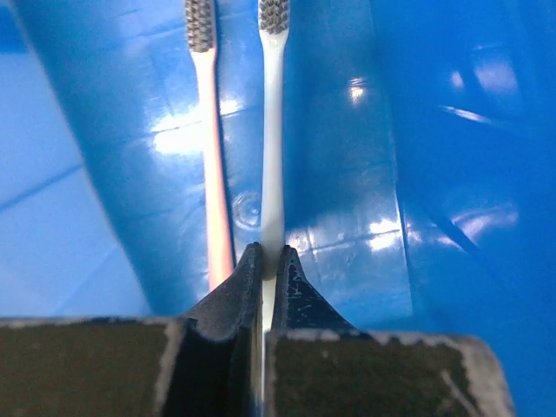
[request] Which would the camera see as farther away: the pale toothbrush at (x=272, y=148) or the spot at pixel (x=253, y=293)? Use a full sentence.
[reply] Seen from the camera, of the pale toothbrush at (x=272, y=148) and the spot at pixel (x=253, y=293) the further one is the pale toothbrush at (x=272, y=148).
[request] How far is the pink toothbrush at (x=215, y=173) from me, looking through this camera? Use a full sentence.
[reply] Looking through the camera, the pink toothbrush at (x=215, y=173) is about 15.6 cm away.
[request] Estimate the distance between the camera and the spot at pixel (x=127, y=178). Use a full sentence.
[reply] The camera is separated from the spot at pixel (x=127, y=178) by 15.9 cm.
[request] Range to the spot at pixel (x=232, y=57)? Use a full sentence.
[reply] Relative to the camera, the spot at pixel (x=232, y=57) sits at a depth of 14.2 cm.
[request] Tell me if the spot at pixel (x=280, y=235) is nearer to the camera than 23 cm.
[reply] yes
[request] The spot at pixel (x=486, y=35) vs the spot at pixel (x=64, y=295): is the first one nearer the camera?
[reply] yes
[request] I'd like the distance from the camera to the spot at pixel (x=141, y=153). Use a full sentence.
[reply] The range from the camera to the spot at pixel (x=141, y=153) is 15.6 cm.
